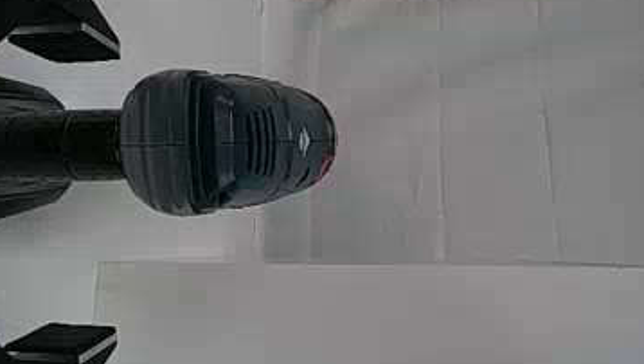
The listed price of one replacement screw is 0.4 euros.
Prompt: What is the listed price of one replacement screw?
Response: 0.4 euros

Prompt: Tell me the distance between the camera and the spot at column 313, row 327. [millimetres]
Response: Its depth is about 262 millimetres.

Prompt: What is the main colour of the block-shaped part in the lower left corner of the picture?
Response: Black

Prompt: Does the camera see the point @ column 232, row 145 at a greater distance than the spot at column 202, row 15?
Response: nope

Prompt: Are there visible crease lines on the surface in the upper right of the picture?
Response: Yes, crease lines are visible on that surface.

Prompt: What's the straight distance from the spot at column 202, row 15 over to the point @ column 232, row 145 in millimetres?
Response: Around 480 millimetres.

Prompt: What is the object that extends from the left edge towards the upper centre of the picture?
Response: It is a rounded device with a ribbed collar and slots in its casing, resembling a power tool.

